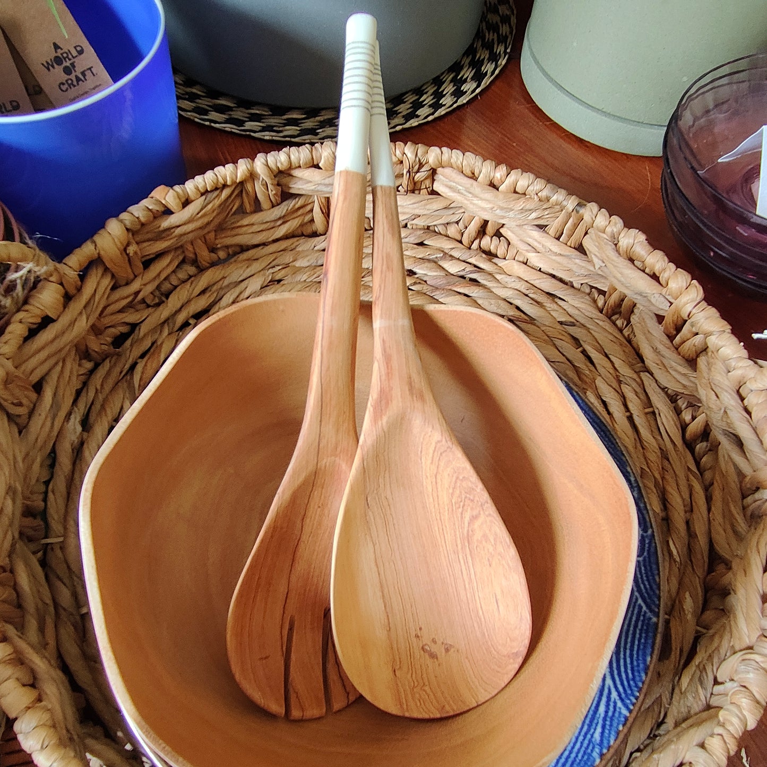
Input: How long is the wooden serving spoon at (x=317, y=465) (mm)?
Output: 270 mm.
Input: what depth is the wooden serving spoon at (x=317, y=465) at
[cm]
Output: 42.7 cm.
